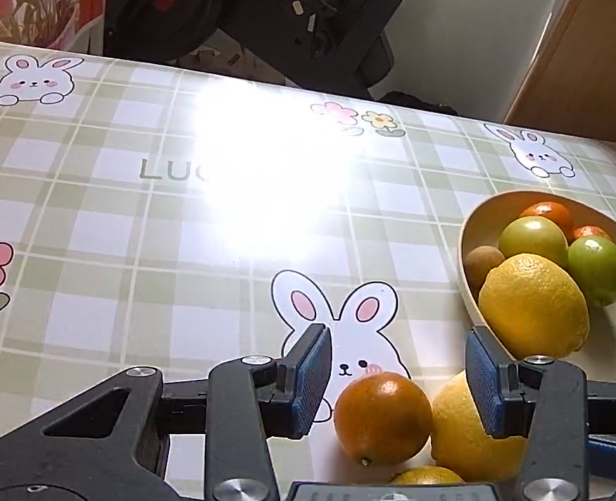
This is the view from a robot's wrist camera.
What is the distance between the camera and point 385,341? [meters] 0.276 m
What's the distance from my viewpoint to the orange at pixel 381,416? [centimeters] 20.4 cm
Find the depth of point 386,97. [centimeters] 127.5 cm
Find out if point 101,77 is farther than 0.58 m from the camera No
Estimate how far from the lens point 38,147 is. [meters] 0.317 m
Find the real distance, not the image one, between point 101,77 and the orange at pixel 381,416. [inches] 13.3 in
